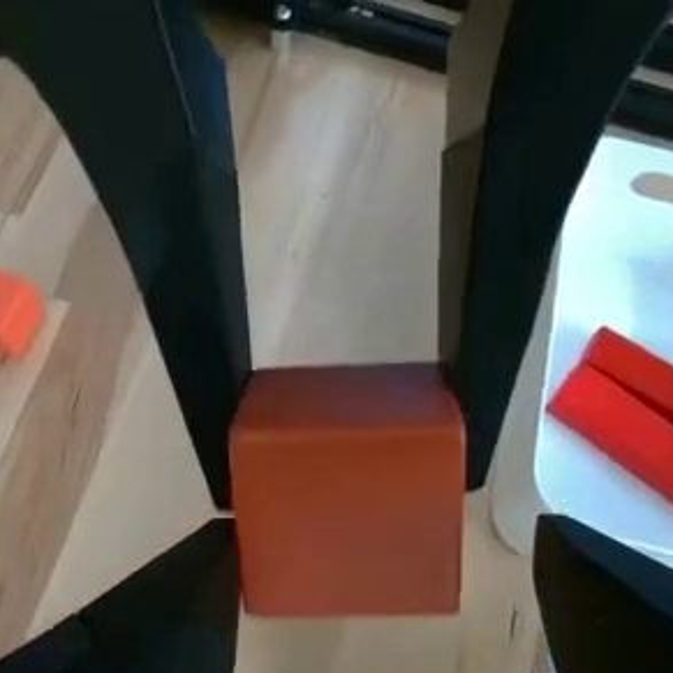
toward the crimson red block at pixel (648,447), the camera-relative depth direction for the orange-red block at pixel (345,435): farther
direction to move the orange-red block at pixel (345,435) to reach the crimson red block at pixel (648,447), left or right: right
